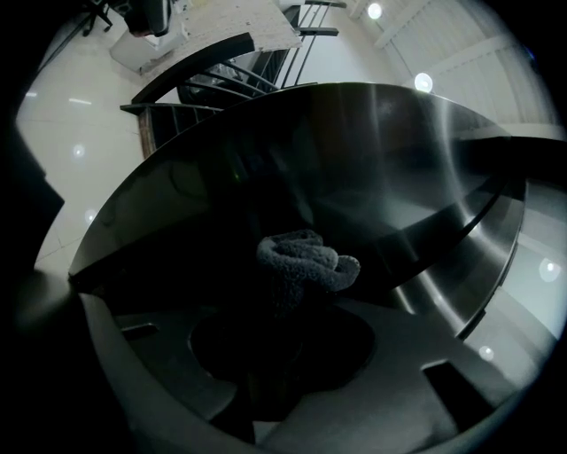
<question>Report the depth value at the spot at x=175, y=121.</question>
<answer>The spot at x=175, y=121 lies at roughly 37.2in from the camera.</answer>
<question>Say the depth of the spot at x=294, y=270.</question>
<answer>From the viewpoint of this photo, the spot at x=294, y=270 is 3.3in away.</answer>
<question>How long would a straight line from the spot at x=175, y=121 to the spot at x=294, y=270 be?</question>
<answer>From the spot at x=175, y=121 to the spot at x=294, y=270 it is 69.7in.</answer>
